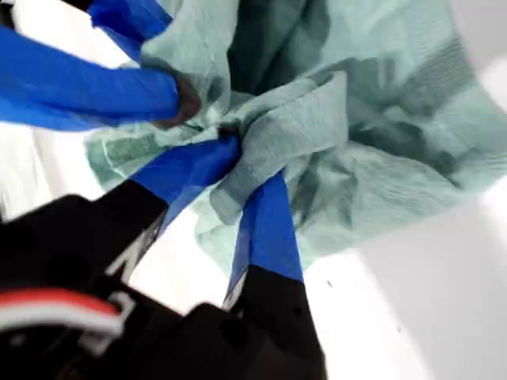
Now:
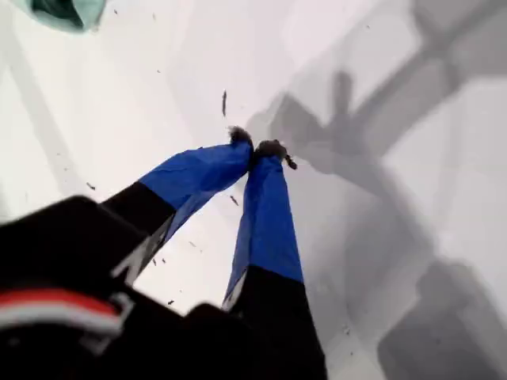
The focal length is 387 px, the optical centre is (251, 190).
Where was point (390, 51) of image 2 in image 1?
out of view
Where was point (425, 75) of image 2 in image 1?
out of view
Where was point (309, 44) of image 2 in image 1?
out of view
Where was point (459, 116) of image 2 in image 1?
out of view
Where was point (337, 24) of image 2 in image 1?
out of view
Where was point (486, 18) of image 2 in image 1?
out of view
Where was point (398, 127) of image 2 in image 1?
out of view
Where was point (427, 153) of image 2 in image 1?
out of view
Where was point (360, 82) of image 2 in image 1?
out of view
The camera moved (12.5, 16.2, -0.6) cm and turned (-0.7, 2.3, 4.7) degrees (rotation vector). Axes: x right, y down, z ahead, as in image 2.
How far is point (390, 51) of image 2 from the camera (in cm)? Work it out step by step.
Match in image 1: out of view, so can't triangulate
Estimated depth ≈ 13.4 cm
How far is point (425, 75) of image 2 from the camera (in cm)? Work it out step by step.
Match in image 1: out of view, so can't triangulate
Estimated depth ≈ 13.0 cm
